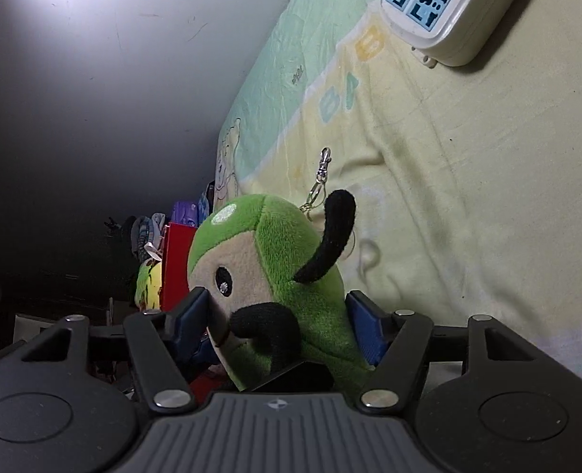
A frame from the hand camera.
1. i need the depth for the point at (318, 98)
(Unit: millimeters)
362 millimeters
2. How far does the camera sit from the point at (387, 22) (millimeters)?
209 millimeters
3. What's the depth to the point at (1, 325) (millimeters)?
2042 millimeters
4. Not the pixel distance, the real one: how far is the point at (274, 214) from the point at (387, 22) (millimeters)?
177 millimeters
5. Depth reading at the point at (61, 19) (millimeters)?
456 millimeters
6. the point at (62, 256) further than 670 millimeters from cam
Yes
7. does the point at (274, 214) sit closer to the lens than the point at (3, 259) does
Yes
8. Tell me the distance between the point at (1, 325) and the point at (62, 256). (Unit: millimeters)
1448 millimeters
